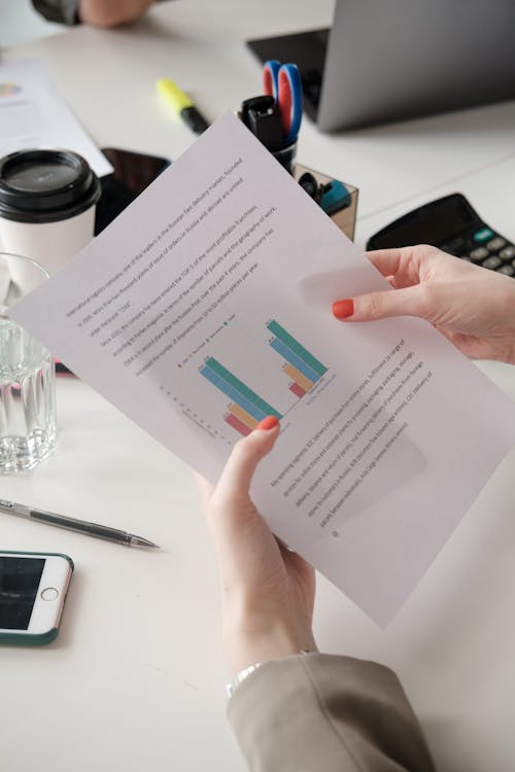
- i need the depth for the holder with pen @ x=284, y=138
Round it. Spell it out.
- One hundred six centimetres
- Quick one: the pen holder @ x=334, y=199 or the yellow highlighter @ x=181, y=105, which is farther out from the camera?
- The yellow highlighter
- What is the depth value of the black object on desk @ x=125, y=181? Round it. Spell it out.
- One hundred twenty-four centimetres
